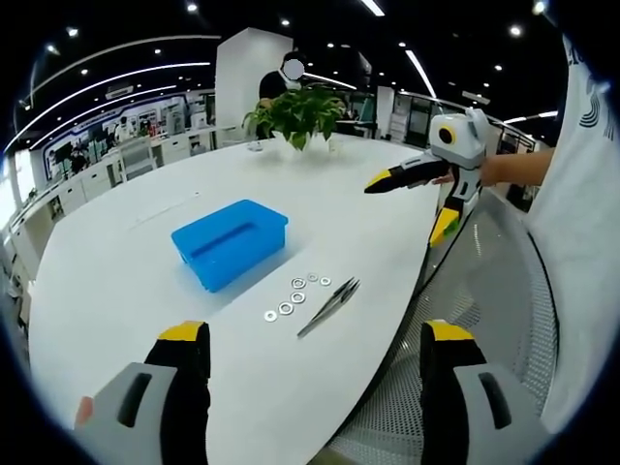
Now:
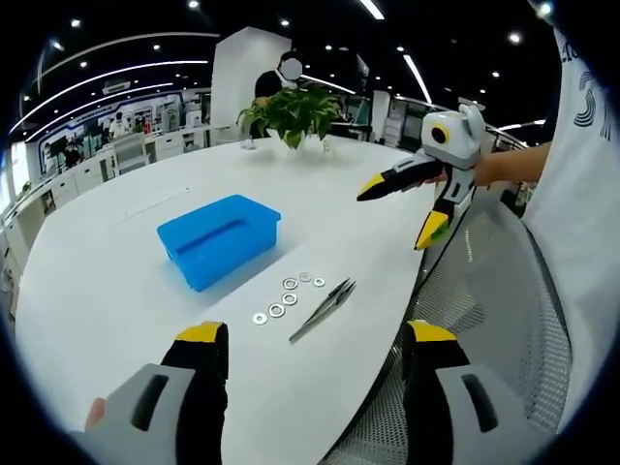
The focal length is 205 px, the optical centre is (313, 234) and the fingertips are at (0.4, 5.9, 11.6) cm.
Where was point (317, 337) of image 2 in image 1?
[323, 332]
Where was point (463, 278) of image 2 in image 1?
[465, 276]
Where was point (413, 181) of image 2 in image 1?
[419, 179]
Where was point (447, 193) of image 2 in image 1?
[455, 191]
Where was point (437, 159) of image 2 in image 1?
[444, 159]
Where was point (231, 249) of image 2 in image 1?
[242, 253]
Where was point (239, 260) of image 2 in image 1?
[250, 262]
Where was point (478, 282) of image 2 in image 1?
[479, 281]
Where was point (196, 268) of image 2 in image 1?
[210, 271]
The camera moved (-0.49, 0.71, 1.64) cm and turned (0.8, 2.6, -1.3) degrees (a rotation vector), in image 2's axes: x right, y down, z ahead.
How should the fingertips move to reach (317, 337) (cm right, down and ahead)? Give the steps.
Same point in image 1: (323, 332)
Lens distortion: small
Without the rotation = (323, 332) rotated by (-0.8, -2.6, 1.3) degrees = (311, 336)
Disparity in x = 311 - 317 = -6 px, too small to triangulate
Depth ≈ 19.9 cm
Right of the camera ≈ 0.4 cm
Down from the camera ≈ 10.9 cm
From the fingertips = (right, down, depth) - fingertips = (0.4, 10.9, 19.9) - (0.4, 5.9, 11.6) = (0.0, 5.0, 8.3) cm
If I closed now, would that point be between the fingertips? no
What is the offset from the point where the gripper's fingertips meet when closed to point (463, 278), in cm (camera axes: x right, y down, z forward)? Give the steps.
Same point in image 1: (465, 276)
Lens distortion: large, but it has little effect on this depth
Without the rotation = (465, 276) rotated by (-0.8, -2.6, 1.3) degrees = (450, 281)
Disparity in x = 450 - 463 = -13 px
Pixels from centre = 450 - 313 = 137 px
Depth = (focal length × move right - pixels from centre × move ahead) / disparity = (205 × (-0.49) - 137 × 1.64) / (-13) = (-100.45 - 224.68) / (-13) = -325.13 / (-13) = 25.0 cm
Right of the camera ≈ 23.1 cm
Down from the camera ≈ 6.8 cm
From the fingertips = (right, down, depth) - fingertips = (23.1, 6.8, 25.0) - (0.4, 5.9, 11.6) = (22.7, 0.9, 13.4) cm
If I closed now, would that point be between the fingertips? no
